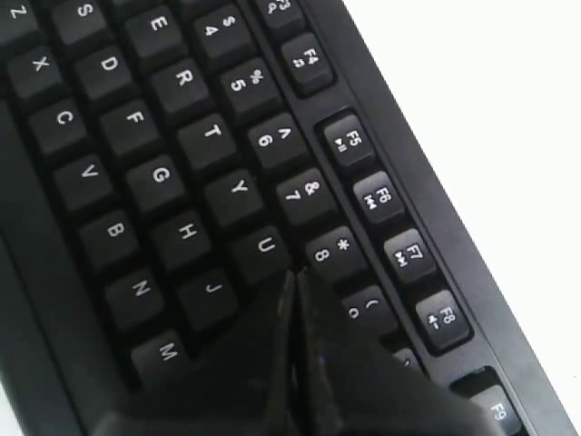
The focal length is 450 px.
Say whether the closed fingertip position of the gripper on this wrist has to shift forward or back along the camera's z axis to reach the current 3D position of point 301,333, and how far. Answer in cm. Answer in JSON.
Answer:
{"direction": "back", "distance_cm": 2.5}

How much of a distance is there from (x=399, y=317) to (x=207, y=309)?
2.16 inches

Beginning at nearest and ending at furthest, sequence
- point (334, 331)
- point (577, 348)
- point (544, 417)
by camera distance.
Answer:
1. point (334, 331)
2. point (544, 417)
3. point (577, 348)

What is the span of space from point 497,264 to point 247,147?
92 millimetres

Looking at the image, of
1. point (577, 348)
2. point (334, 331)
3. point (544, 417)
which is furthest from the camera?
point (577, 348)

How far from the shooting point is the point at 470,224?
0.15 meters

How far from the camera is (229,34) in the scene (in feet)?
0.45

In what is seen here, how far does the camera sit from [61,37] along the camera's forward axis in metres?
0.14

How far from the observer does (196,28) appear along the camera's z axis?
137 millimetres

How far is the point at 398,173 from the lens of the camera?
0.13 metres

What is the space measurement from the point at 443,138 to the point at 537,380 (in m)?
0.08

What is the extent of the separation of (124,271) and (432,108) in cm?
11.4

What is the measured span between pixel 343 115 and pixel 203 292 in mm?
66

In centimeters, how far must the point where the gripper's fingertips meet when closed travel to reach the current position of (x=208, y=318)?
2.6

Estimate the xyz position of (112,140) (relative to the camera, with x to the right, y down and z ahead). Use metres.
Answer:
(-0.053, -0.018, 0.134)

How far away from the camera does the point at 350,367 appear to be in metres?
0.07

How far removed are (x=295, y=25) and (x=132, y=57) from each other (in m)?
0.05

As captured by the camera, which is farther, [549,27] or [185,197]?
[549,27]

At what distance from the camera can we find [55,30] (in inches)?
5.47

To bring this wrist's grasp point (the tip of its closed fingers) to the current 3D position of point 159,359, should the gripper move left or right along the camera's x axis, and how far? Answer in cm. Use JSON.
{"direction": "left", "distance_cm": 3.8}

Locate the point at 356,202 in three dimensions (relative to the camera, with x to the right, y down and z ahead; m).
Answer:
(0.019, 0.001, 0.130)

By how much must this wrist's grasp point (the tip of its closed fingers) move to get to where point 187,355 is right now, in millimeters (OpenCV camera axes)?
(-30, 10, 7)

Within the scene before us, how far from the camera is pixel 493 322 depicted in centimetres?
12.8

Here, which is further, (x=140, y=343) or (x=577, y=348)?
(x=577, y=348)

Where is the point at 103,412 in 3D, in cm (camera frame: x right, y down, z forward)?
(-5.2, 6.0, 12.6)

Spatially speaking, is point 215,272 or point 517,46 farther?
point 517,46

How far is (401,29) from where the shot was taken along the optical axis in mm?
160
